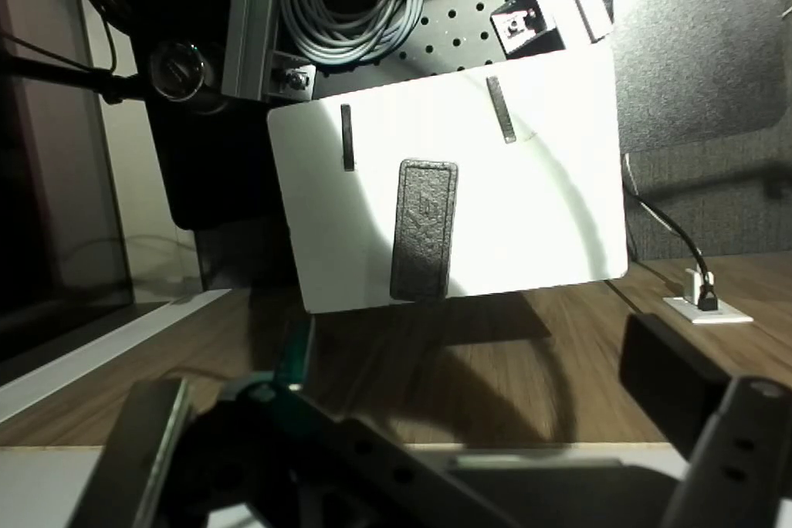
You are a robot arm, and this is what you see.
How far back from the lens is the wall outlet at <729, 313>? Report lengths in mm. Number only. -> 924
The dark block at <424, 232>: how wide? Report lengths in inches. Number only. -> 2.0
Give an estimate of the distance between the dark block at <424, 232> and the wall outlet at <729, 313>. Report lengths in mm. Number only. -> 683
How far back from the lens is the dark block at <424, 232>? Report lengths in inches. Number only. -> 20.1
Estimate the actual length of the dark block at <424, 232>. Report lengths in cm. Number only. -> 12.5
